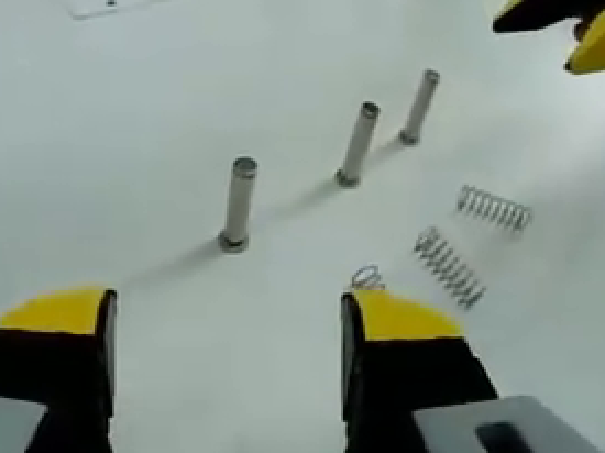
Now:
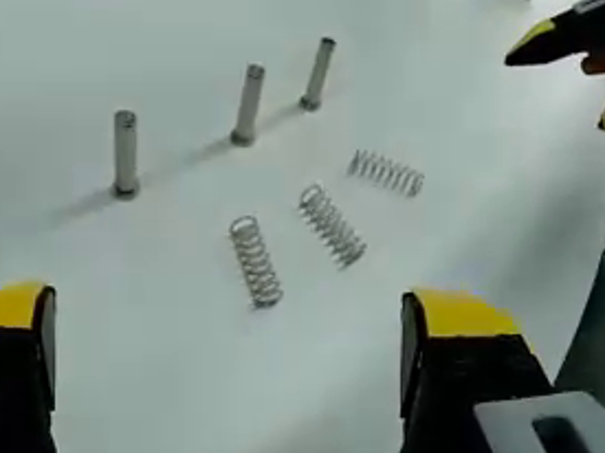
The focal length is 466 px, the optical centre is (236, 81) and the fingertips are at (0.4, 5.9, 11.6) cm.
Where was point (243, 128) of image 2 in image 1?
[350, 168]
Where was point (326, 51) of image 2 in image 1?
[429, 84]
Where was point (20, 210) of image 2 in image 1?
[114, 266]
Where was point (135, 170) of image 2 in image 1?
[246, 220]
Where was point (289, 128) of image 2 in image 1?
[391, 165]
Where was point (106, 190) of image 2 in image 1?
[213, 241]
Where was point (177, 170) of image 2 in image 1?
[283, 216]
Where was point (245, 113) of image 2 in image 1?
[353, 152]
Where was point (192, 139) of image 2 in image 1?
[294, 181]
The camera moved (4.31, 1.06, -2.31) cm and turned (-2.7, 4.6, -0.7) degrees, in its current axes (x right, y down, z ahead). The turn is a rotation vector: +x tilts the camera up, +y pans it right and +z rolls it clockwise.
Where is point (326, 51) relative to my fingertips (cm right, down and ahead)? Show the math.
Same point in image 1: (429, 84)
Lens distortion: too large to triangulate
Estimated depth ~ 33.6 cm
Right of the camera = (x - centre x) * depth / focal length = (326 - 236) * 33.6 / 466 = 6.5 cm
Down from the camera = (y - centre y) * depth / focal length = (51 - 81) * 33.6 / 466 = -2.2 cm
Offset = (right, down, depth) - fingertips = (6.5, -2.2, 33.6) - (0.4, 5.9, 11.6) = (6.1, -8.1, 22.0) cm
Between the fingers? no
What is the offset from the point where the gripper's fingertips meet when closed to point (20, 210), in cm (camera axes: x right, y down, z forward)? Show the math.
Same point in image 1: (114, 266)
Lens distortion: too large to triangulate
Estimated depth ~ 24.3 cm
Right of the camera ~ -12.5 cm
Down from the camera ~ 7.5 cm
Offset = (right, down, depth) - fingertips = (-12.5, 7.5, 24.3) - (0.4, 5.9, 11.6) = (-12.9, 1.6, 12.7) cm
Between the fingers? no
